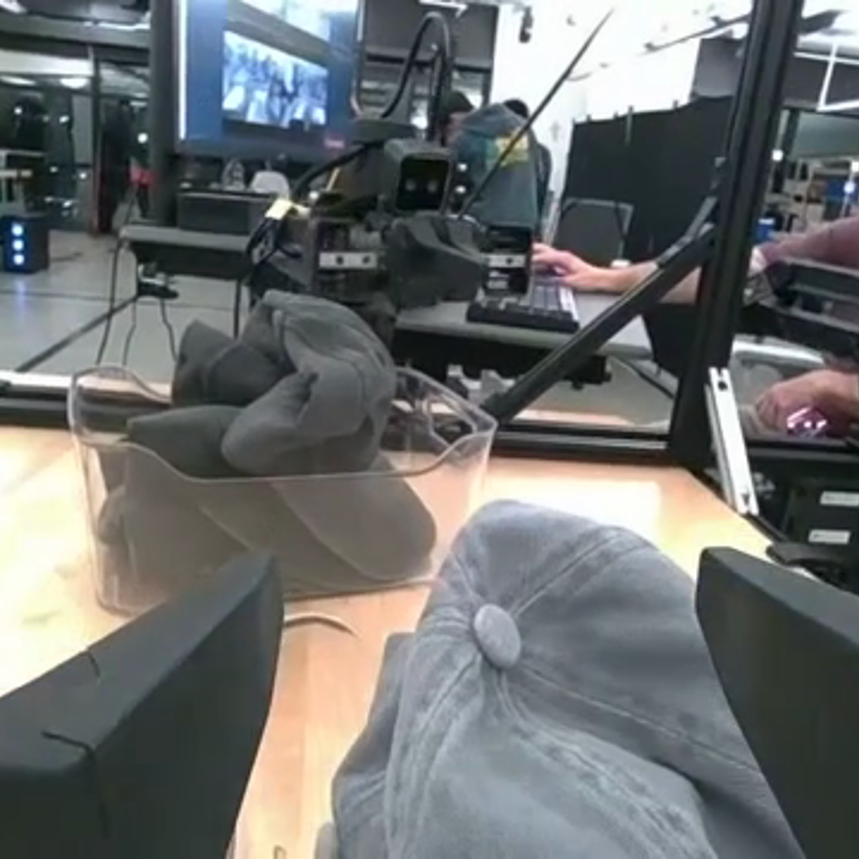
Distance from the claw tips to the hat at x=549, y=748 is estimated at 0.08 m.
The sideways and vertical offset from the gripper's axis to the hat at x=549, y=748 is 0.02 m right and 0.07 m down.
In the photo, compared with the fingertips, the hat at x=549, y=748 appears lower.
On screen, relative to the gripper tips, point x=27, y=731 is lower.
